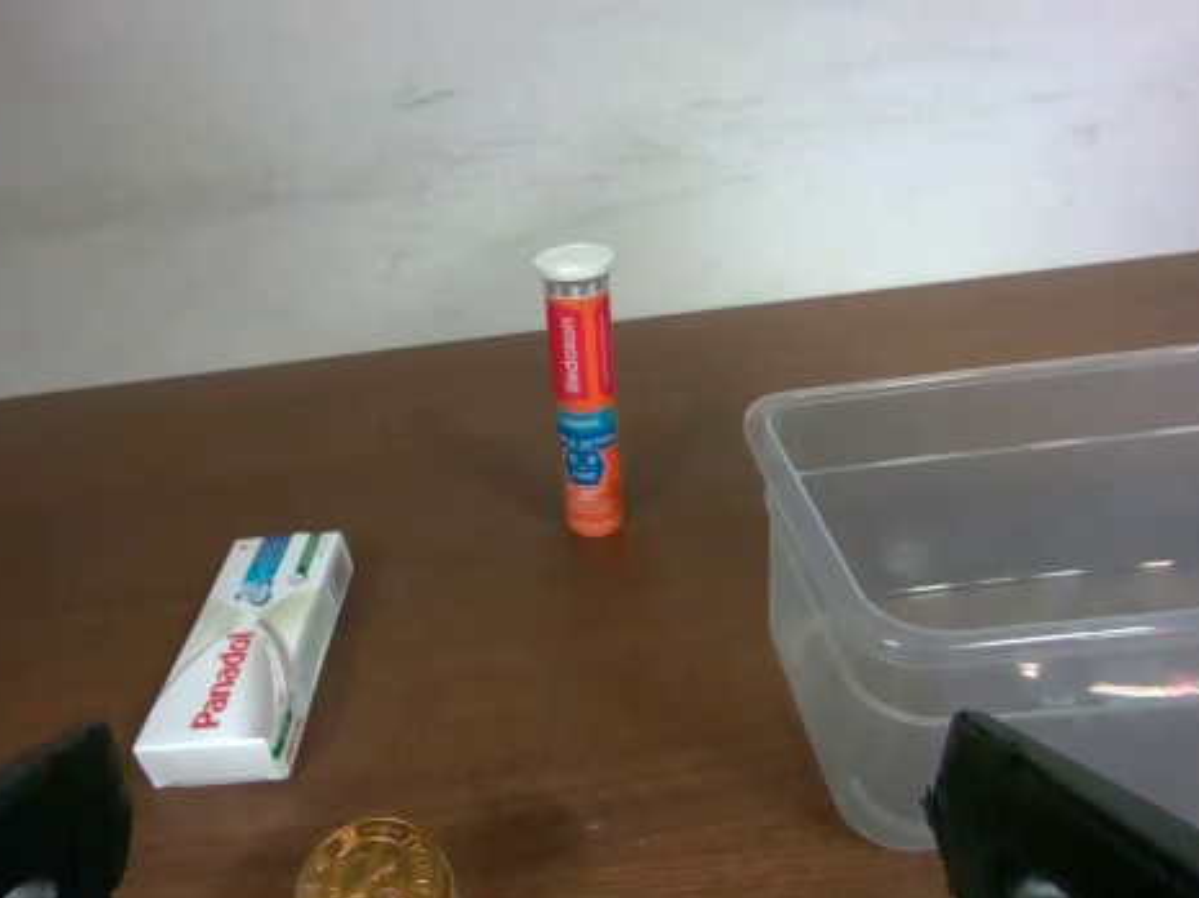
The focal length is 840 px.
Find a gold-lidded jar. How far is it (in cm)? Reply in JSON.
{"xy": [377, 881], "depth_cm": 21.0}
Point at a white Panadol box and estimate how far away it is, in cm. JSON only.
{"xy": [217, 736], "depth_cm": 29.2}
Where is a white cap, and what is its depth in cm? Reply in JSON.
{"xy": [573, 261], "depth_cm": 33.8}
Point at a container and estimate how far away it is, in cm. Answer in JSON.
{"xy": [1066, 527], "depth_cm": 34.1}
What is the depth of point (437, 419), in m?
0.523
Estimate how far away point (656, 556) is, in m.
0.391
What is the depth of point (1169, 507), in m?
0.338
